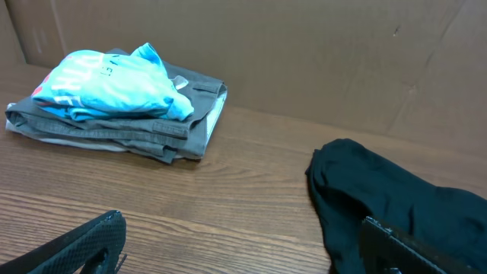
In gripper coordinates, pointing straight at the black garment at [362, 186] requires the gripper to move down.
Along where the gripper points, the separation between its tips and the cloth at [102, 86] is 26 centimetres.
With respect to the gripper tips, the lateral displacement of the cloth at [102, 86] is 19 centimetres left.
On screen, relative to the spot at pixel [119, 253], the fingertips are higher.
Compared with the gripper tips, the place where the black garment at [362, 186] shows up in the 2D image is higher.
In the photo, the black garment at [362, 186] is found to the right of the gripper.
